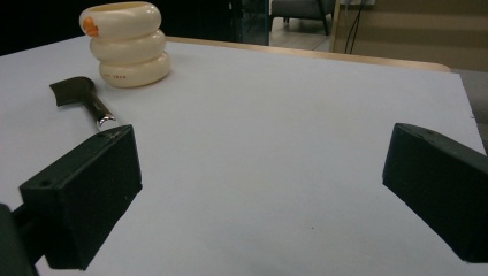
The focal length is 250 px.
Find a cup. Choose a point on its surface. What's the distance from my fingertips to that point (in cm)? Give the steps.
Where the fingertips would meet: at (263, 152), depth ~ 11.2 cm
Cup: at (121, 24), depth ~ 30.7 cm
Forward = object depth - fingertip depth = 30.7 - 11.2 = 19.5 cm
Right of the fingertips ~ -15.9 cm
Down from the fingertips ~ -14.6 cm
Distance = sqrt(forward**2 + right**2 + down**2) = sqrt(19.5**2 + (-15.9)**2 + (-14.6)**2) = 29.1 cm
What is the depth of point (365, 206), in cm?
16.9
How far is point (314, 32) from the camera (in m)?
3.358
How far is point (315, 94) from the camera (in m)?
0.309
